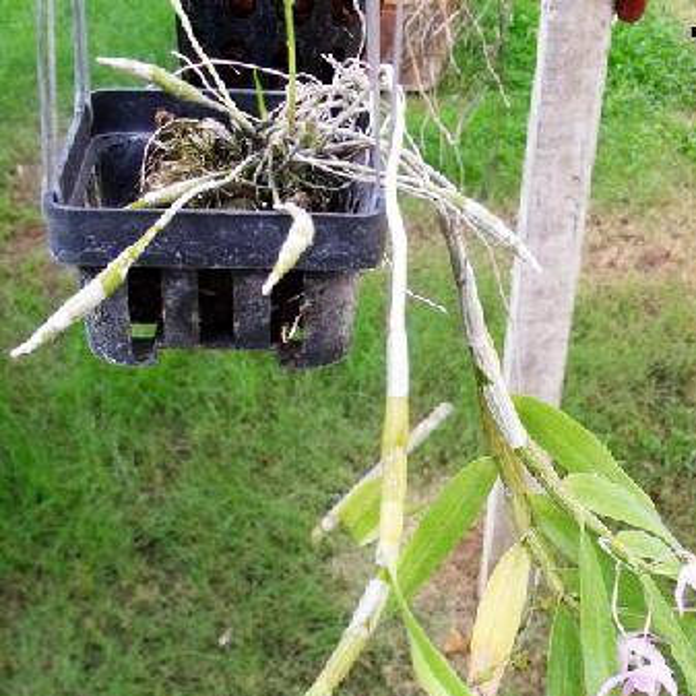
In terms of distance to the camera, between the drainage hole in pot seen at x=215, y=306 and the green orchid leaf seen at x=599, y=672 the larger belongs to the drainage hole in pot.
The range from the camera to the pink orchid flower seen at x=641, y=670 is 25.9 inches.
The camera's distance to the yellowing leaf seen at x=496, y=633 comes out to 27.2 inches.
